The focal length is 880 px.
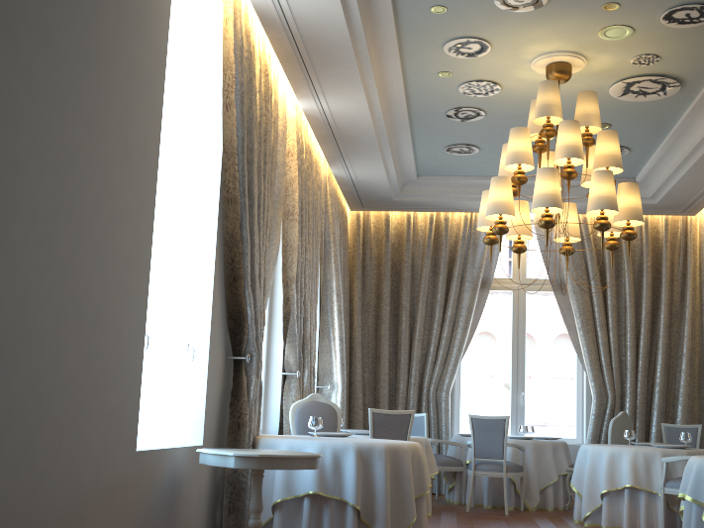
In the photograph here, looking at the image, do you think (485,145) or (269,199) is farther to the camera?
(485,145)

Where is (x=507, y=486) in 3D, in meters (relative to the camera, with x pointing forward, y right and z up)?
(10.57, 1.88, -2.70)

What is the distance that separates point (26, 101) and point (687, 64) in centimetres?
633

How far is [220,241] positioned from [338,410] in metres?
2.51

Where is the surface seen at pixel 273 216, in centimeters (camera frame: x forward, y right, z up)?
(816, -73, 44)

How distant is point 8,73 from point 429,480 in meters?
4.90

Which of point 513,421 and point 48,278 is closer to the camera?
point 48,278

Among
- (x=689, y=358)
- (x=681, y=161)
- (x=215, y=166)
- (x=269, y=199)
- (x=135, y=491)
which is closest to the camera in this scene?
(x=135, y=491)

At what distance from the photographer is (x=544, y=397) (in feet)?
62.4

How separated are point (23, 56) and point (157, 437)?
11.4ft

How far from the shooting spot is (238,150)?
22.2ft

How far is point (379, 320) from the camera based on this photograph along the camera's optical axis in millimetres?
12733

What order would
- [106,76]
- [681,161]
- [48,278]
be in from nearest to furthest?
1. [48,278]
2. [106,76]
3. [681,161]

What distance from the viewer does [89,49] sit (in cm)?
429

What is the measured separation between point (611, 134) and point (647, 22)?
962 mm

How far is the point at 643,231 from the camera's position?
12.6 metres

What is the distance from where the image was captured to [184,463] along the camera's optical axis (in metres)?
5.92

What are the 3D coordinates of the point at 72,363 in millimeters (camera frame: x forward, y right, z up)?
(4152, -1324, -470)

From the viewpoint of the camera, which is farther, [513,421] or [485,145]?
[513,421]

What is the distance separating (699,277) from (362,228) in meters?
4.91

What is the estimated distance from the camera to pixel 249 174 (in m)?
6.95

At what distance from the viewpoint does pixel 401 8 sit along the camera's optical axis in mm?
7203

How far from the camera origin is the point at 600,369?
12.2 metres
